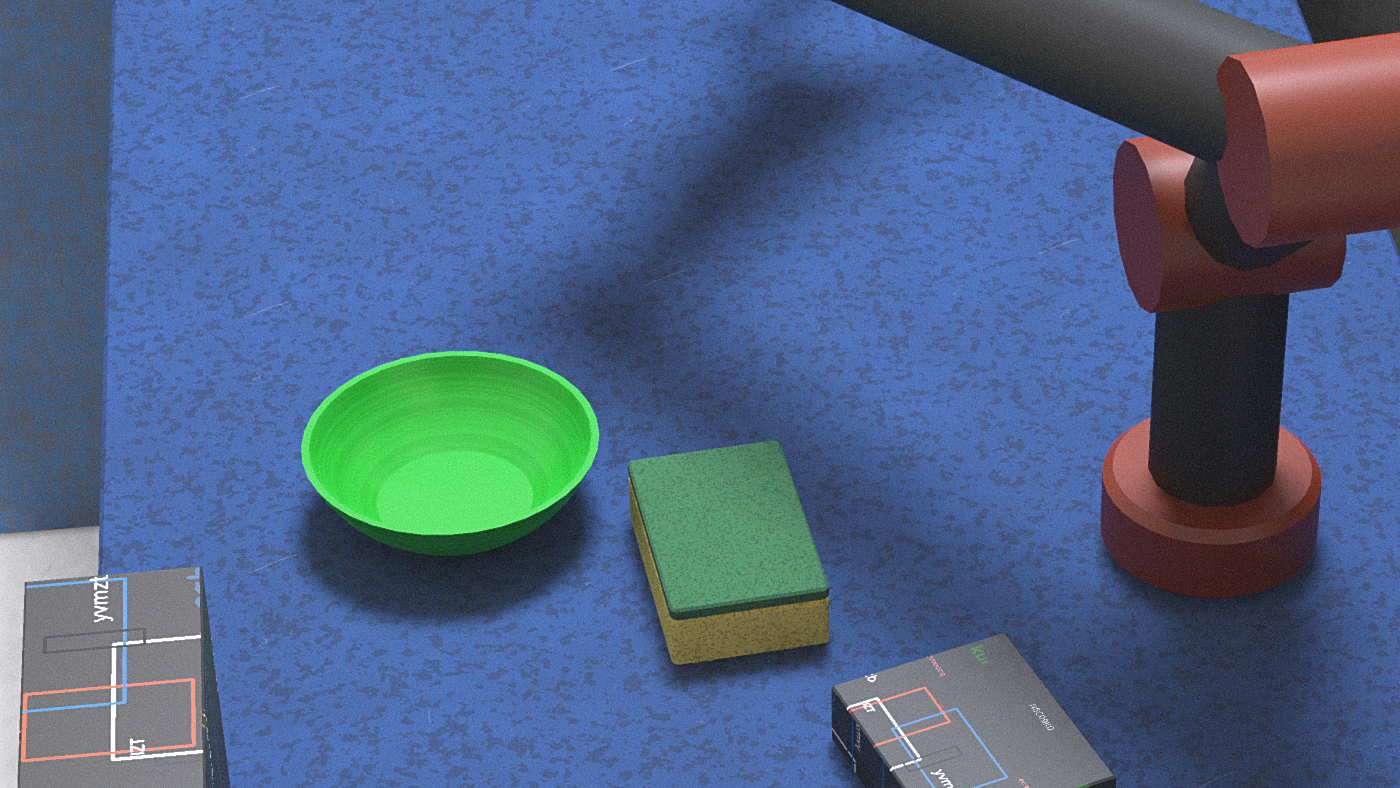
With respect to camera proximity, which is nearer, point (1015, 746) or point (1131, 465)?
point (1015, 746)

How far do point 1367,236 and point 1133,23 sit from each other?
39.1 centimetres

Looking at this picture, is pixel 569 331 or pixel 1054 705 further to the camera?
pixel 569 331

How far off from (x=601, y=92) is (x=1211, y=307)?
0.450 metres

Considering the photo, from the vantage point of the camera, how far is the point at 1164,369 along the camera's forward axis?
5.211 feet

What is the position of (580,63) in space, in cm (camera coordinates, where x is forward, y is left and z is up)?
(194.2, 5.6, 15.5)

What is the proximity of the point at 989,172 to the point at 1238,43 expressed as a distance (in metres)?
0.442

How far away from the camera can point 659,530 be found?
1.619m

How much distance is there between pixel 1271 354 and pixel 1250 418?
2.8 centimetres

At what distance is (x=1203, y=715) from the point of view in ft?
5.147

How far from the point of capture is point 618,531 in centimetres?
166.5

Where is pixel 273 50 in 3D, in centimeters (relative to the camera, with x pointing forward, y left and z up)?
(195.8, 20.2, 16.3)

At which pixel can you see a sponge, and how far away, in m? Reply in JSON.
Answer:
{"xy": [728, 552], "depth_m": 1.607}

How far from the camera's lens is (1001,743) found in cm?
151.8

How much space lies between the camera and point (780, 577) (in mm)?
1594

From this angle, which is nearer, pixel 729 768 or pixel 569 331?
pixel 729 768

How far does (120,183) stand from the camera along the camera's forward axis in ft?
6.143

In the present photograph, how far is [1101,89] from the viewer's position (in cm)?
146.3
